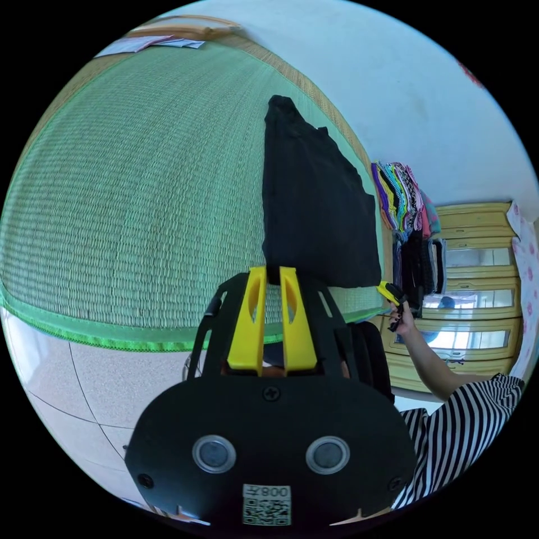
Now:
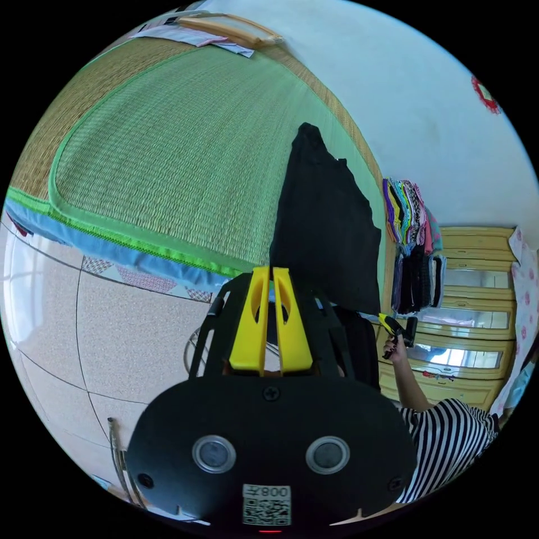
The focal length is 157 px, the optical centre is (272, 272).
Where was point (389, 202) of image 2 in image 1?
[381, 188]
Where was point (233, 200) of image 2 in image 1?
[161, 243]
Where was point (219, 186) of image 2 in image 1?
[138, 228]
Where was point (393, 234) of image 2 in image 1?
[388, 221]
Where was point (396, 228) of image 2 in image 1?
[392, 215]
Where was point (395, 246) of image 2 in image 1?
[391, 233]
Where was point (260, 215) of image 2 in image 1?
[207, 253]
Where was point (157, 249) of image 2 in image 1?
[87, 337]
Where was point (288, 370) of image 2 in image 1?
on the gripper
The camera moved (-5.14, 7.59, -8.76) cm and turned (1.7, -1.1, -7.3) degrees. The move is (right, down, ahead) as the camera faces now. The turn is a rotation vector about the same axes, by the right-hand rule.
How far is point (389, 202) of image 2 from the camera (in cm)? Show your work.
Same point in image 1: (381, 188)
Lens distortion: too large to triangulate
Depth by eye: about 94.0 cm
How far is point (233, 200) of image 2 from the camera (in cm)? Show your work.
Same point in image 1: (161, 243)
Lens distortion: too large to triangulate
Depth by eye: about 24.0 cm
